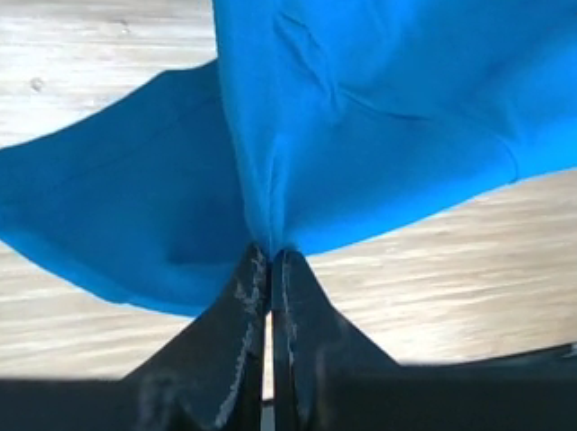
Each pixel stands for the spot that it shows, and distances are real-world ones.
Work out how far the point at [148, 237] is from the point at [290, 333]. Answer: 81 mm
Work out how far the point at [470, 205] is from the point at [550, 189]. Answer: 63 mm
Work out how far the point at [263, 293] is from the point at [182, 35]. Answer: 222 mm
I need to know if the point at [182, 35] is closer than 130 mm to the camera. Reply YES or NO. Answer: NO
